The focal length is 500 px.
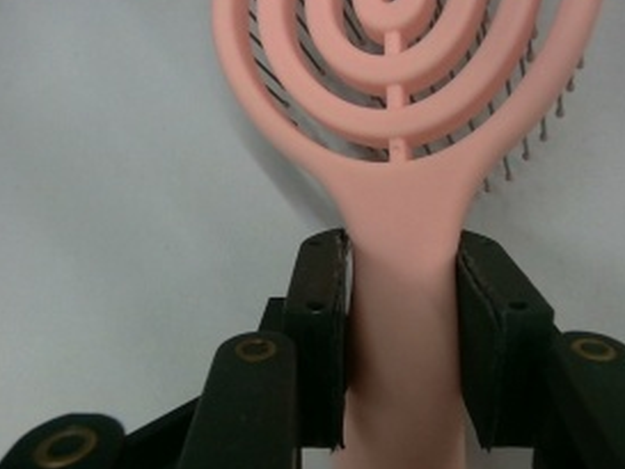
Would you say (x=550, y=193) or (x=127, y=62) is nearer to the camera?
(x=550, y=193)

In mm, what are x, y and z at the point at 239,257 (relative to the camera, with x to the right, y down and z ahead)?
(-18, 6, 123)

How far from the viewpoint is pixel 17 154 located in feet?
0.48

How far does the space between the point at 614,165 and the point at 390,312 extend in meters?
0.07

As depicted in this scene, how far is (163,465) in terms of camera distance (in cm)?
6.2

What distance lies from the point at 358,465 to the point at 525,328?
0.04 m

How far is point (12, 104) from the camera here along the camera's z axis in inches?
5.88

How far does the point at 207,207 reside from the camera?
0.13 metres

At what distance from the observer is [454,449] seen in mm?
79

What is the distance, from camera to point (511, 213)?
110 millimetres

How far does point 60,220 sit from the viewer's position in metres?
0.14

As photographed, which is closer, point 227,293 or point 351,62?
point 351,62

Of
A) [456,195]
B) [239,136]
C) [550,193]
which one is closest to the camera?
[456,195]

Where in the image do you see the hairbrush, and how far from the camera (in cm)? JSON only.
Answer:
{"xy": [397, 104], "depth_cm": 7.7}

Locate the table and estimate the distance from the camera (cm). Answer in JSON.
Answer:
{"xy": [42, 195], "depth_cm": 14.0}

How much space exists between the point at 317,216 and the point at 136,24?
0.259ft

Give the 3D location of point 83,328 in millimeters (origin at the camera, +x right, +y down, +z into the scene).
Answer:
(-57, 24, 129)

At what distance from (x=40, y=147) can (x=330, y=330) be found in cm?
11.6

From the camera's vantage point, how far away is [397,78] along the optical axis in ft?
0.25
